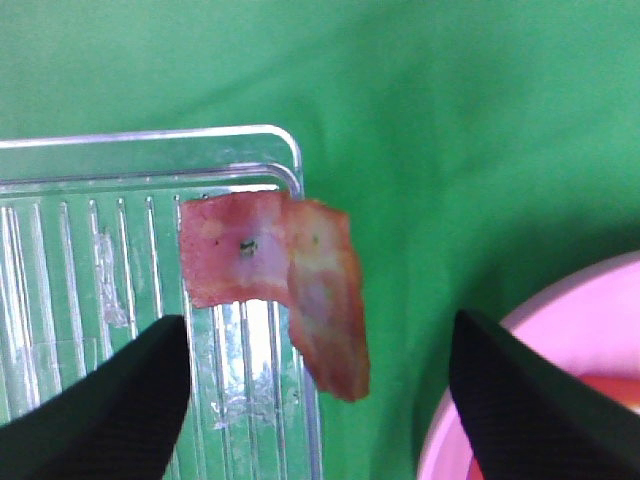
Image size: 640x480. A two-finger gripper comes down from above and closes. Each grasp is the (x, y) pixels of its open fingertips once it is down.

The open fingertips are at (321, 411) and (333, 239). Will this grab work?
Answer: No

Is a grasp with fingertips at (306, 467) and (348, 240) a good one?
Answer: No

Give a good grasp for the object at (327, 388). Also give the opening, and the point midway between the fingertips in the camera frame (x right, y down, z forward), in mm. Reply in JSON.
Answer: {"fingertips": [[249, 285], [398, 273]], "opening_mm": 40, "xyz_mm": [1, 17, 133]}

